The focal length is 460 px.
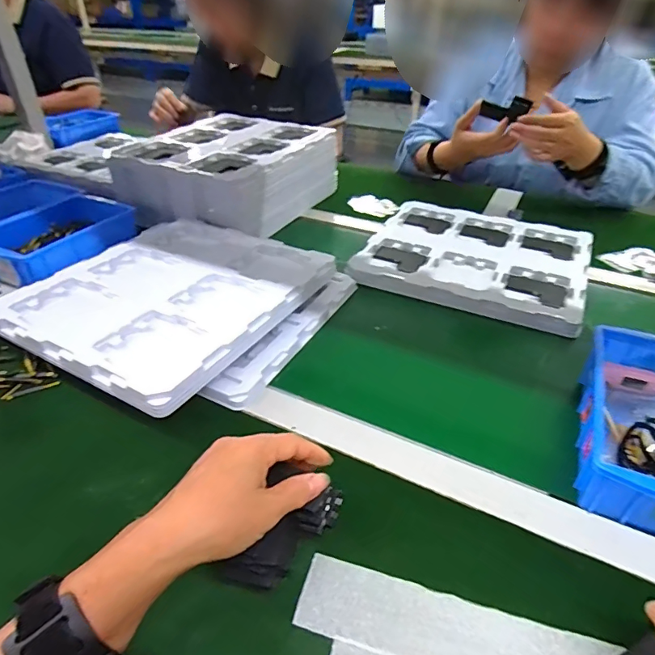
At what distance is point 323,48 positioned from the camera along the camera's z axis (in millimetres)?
1154

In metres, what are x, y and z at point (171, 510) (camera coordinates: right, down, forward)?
(-0.095, 0.111, 0.277)

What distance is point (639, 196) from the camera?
2.778ft

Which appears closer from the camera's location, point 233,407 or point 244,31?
point 233,407

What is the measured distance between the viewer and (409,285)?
0.626 metres

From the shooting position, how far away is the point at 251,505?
290mm

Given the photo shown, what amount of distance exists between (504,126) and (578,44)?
0.251 m

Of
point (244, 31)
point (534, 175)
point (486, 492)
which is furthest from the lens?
point (244, 31)

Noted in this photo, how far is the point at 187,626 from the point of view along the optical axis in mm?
300

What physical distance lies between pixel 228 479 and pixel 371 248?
1.627ft

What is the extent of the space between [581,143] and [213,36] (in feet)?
2.923

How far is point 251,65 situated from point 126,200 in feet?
1.977

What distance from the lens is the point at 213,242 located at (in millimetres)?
656

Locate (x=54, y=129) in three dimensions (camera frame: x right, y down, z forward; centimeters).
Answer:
(-63.3, -45.8, 107.1)

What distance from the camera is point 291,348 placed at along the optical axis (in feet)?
1.723

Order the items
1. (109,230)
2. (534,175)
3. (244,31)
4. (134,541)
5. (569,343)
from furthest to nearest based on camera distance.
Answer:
(244,31)
(534,175)
(109,230)
(569,343)
(134,541)

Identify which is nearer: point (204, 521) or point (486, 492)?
point (204, 521)

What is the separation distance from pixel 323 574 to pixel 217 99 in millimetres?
1260

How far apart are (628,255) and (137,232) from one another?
0.768 metres

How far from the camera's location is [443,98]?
101.8 centimetres

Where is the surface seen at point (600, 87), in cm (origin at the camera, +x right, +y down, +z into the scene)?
(52.3, -45.9, 87.9)

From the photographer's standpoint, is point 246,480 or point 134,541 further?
point 246,480

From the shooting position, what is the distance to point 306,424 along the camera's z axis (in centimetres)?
44.4
